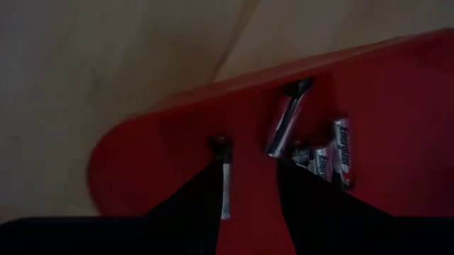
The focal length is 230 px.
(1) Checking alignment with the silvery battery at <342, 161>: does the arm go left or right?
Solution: right
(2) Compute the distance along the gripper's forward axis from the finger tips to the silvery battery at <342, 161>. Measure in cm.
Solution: 1.8 cm
